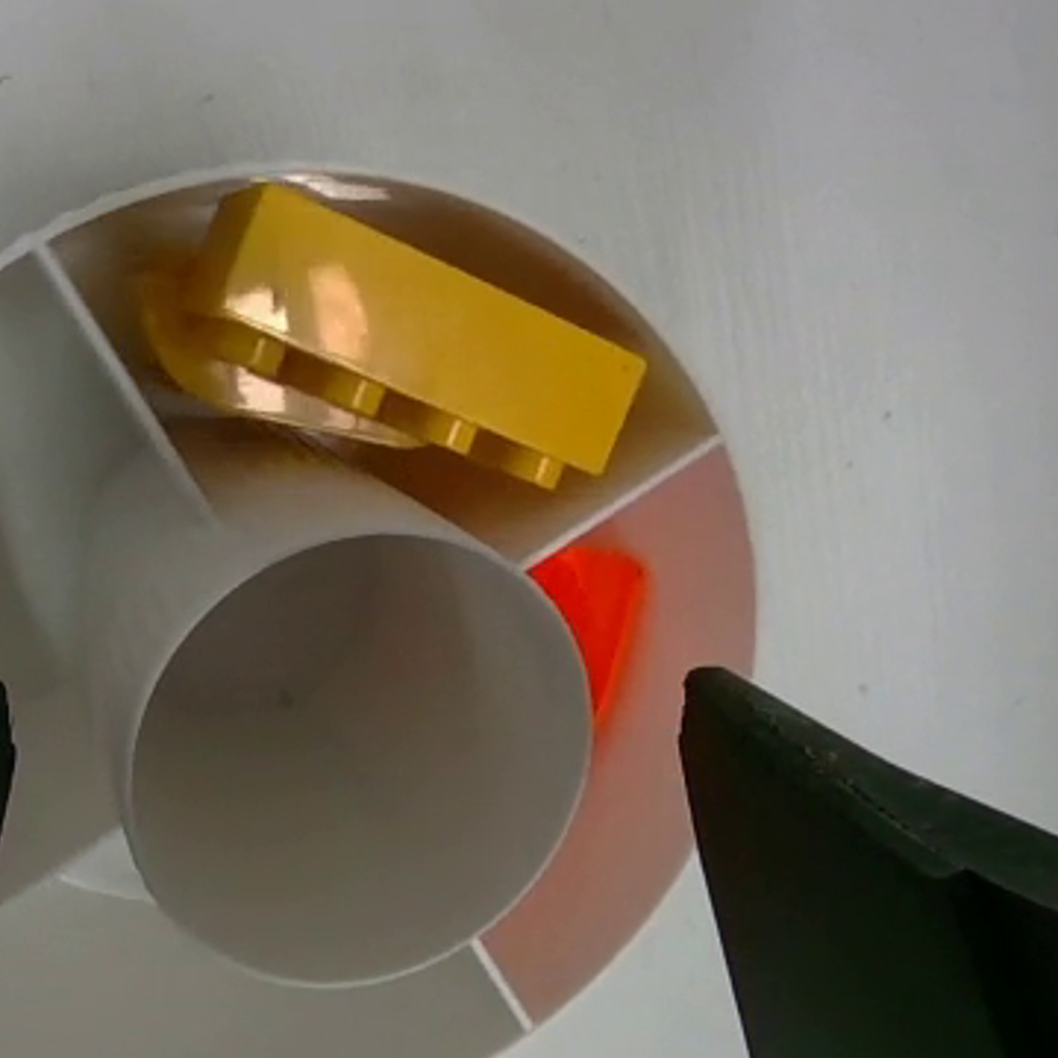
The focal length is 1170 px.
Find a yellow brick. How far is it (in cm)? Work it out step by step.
Location: (409, 336)
Opposite edges: (204, 243), (611, 440)
Span in the image = sqrt((611 - 204)^2 + (440 - 243)^2) = 452 px
Real span ≈ 6.6 cm
Distance = focal length * real span / span in the image = 1170 * 6.6 / 452 = 17.1 cm
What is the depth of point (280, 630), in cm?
23.5
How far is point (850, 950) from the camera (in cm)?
9.6
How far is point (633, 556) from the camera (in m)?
0.188
